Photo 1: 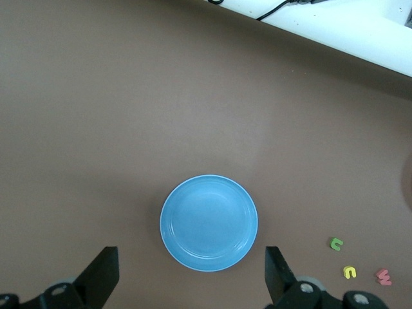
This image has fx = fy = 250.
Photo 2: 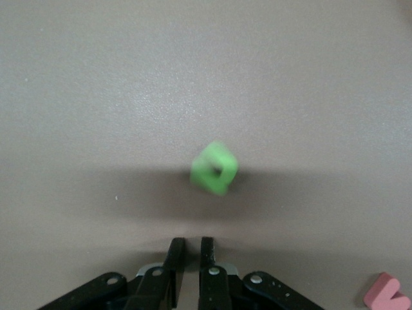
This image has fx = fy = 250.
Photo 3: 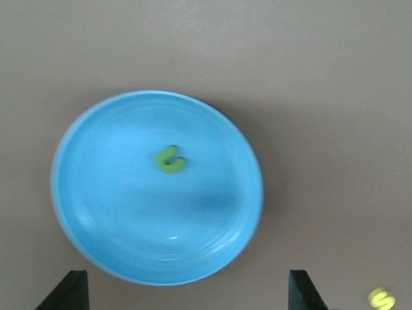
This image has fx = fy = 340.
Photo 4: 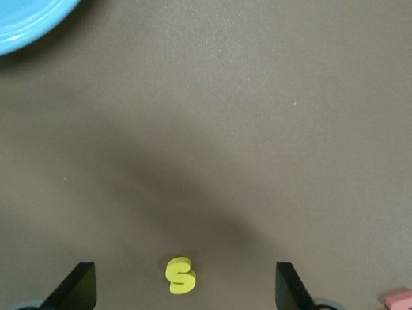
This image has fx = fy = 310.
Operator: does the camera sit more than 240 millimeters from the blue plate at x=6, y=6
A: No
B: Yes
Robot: A
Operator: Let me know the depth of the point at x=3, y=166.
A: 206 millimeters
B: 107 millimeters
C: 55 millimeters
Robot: A
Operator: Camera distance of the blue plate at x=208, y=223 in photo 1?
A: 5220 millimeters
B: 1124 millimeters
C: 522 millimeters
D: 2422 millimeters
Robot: C
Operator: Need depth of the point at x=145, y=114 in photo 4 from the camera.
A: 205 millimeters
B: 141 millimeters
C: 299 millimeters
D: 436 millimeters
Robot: A
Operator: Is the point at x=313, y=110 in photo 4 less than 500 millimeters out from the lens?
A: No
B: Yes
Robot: B
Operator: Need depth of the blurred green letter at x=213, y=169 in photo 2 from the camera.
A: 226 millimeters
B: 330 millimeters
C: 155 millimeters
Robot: C
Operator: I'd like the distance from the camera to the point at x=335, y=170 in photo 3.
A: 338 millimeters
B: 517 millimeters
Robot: A
